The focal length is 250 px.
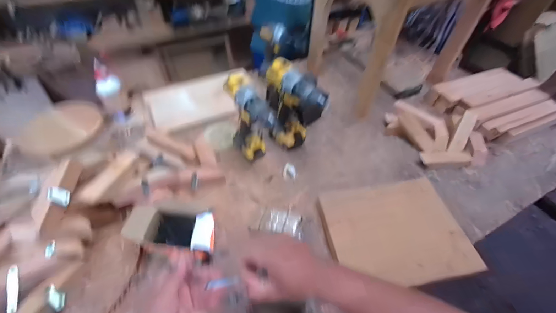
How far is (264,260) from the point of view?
1.018 feet

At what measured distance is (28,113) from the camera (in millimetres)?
1528

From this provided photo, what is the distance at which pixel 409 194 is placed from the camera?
2.260 feet

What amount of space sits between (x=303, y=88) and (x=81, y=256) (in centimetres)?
65.7

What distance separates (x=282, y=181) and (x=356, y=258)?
11.43 inches

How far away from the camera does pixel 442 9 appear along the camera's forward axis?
1.193 metres

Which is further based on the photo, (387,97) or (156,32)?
(156,32)

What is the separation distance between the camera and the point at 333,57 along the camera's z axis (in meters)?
1.264

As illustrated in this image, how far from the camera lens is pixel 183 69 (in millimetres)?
1942

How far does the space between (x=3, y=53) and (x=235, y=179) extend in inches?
61.32

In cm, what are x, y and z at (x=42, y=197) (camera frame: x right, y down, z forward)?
(-51.0, 9.0, 54.4)

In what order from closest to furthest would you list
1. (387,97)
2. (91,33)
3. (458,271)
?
(458,271) < (387,97) < (91,33)

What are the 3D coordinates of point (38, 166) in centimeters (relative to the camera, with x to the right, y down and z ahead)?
(-75.6, 3.2, 79.1)

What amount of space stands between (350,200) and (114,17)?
1709mm

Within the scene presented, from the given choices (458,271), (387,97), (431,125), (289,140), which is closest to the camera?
(458,271)

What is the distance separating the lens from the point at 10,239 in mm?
570

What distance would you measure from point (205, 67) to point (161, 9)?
499mm

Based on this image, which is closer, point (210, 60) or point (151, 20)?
point (151, 20)

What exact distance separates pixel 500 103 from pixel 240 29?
62.65 inches

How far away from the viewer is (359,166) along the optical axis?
81.1 cm

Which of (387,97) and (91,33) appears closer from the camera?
(387,97)

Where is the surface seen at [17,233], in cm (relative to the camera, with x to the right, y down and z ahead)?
(-59.7, 17.7, 57.6)

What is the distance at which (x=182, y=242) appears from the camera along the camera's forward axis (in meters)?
0.596
